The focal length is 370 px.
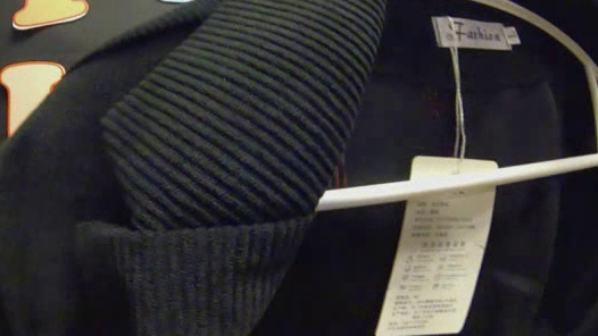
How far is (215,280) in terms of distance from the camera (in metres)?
0.083

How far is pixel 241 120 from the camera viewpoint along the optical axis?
87 millimetres

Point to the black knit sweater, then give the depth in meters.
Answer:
[217, 149], 0.085 meters

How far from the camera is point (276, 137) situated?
0.088m

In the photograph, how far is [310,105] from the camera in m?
0.093

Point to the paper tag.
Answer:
[435, 248]

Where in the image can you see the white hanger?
(490, 102)

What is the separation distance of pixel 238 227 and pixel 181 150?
0.025 metres

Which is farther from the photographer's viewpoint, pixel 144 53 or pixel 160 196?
pixel 144 53

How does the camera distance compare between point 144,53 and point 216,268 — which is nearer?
point 216,268

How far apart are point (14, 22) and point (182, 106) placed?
81.0 centimetres

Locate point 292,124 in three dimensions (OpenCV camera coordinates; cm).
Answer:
(-0.1, -1.2, 9.0)

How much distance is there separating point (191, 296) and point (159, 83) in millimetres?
64

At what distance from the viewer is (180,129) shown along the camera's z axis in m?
0.085

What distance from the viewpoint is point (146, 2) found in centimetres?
66.1

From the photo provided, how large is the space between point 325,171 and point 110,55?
0.325ft

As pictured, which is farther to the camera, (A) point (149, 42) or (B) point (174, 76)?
(A) point (149, 42)

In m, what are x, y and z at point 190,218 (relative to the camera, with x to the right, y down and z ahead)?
(-0.025, 0.014, 0.082)

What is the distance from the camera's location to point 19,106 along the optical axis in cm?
57.1

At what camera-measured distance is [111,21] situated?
24.95 inches
